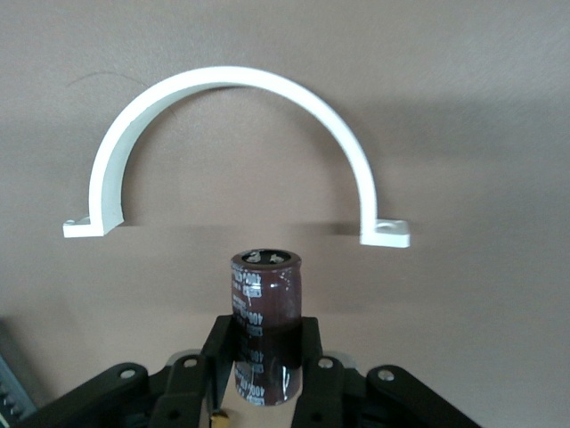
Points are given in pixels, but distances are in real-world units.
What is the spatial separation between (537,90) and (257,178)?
0.521ft

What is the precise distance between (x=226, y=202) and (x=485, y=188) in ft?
0.503

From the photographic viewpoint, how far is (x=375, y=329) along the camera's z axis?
0.232 m

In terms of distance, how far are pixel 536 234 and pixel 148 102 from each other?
0.765 ft

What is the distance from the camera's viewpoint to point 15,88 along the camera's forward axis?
0.654 ft

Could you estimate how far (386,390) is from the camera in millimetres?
102

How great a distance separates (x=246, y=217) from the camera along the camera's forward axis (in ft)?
0.702

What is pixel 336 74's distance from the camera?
18.6 cm

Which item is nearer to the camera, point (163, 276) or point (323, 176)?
point (323, 176)

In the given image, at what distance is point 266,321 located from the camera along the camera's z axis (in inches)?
5.36

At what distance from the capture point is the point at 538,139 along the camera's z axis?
0.189 meters

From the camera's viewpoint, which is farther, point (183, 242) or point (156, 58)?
point (183, 242)

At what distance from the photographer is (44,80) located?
0.197m

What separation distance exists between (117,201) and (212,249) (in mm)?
65

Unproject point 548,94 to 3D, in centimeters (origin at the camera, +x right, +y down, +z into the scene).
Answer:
(13.9, -6.5, 18.2)

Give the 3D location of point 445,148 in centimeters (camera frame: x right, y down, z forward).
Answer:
(8.9, -3.9, 19.4)

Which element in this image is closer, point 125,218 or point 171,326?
point 125,218

